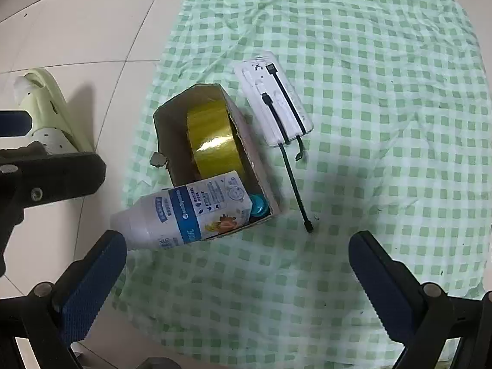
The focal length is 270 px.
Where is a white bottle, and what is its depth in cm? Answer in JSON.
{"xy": [200, 210], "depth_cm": 21.7}
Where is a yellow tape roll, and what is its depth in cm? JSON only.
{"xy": [209, 129], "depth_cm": 25.2}
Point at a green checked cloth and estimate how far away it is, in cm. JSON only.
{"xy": [379, 53], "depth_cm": 33.0}
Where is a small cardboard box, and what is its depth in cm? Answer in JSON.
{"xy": [173, 154], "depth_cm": 28.9}
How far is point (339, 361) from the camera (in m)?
0.25
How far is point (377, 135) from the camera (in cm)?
31.0
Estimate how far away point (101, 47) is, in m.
0.47
